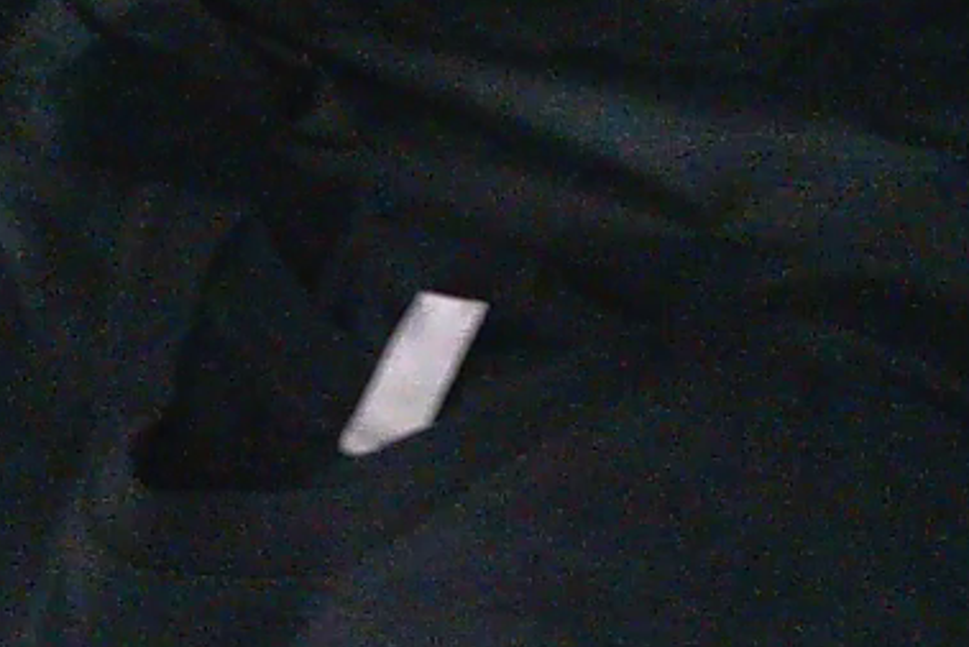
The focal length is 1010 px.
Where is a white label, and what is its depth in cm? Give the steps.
Position in the image: (430, 343)
Edge pixels: (377, 449), (455, 297)
Apparent span = √((455 - 377)² + (449 - 297)²) = 171 px
Real span ≈ 4.3 cm
Depth = focal length × real span / apparent span = 1010 × 4.3 / 171 = 25.4 cm
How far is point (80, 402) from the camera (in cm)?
28.2
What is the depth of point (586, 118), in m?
0.271
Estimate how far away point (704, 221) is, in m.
0.266
